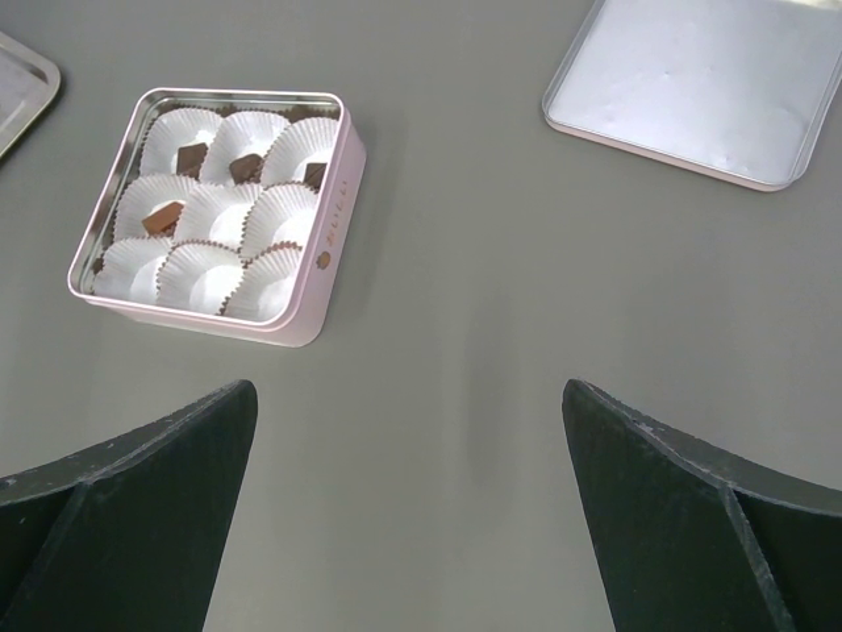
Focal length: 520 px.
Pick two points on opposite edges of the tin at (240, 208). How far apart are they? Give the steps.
Real size ≈ 19.2 cm
Edges: (108, 174), (345, 236)
Size in the image = √((345 − 108)² + (236 − 174)²) = 245 px
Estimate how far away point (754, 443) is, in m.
0.30
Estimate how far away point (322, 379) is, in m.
0.37
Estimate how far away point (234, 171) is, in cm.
41.6
